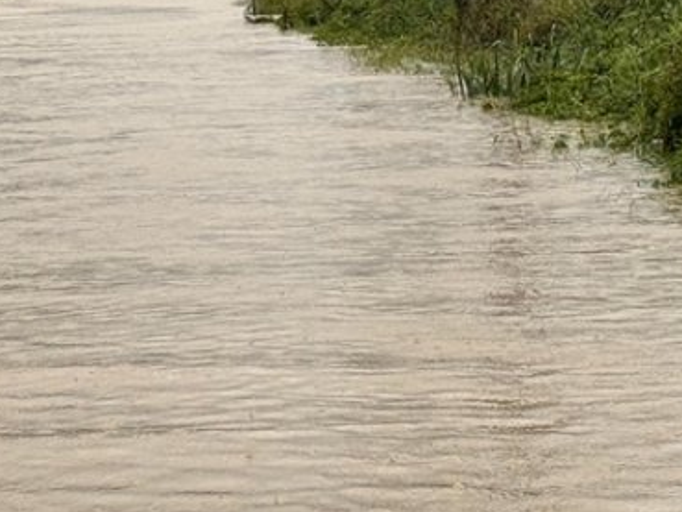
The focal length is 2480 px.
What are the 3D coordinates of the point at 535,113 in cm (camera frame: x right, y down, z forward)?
(200, -148, 2621)

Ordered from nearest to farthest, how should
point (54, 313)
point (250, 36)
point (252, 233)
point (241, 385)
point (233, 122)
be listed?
point (241, 385), point (54, 313), point (252, 233), point (233, 122), point (250, 36)

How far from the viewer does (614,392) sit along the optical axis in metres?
10.9

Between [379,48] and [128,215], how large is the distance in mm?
22324

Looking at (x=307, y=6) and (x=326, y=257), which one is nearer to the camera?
(x=326, y=257)

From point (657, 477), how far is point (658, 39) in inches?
640

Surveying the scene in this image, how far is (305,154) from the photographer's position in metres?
21.9

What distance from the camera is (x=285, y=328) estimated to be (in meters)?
12.5

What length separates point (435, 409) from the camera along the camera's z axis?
10.5 metres

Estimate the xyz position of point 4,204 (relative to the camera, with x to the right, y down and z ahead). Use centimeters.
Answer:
(-249, -38, 1832)

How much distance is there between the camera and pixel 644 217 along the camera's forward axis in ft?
56.5

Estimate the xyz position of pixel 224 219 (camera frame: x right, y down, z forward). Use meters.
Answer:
(-0.80, -0.25, 17.15)

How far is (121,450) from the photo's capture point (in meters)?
9.63

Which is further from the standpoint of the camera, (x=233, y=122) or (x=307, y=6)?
(x=307, y=6)

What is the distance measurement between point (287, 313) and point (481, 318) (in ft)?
3.27

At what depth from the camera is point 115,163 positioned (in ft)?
70.3

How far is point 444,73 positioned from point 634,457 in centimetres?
2307

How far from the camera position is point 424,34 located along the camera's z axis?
127 feet

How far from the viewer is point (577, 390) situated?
10.9 m

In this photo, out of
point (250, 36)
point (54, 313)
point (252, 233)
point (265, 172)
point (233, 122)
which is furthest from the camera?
point (250, 36)

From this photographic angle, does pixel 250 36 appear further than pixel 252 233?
Yes

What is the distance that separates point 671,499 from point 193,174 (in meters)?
11.7

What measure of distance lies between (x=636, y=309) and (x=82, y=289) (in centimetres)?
305
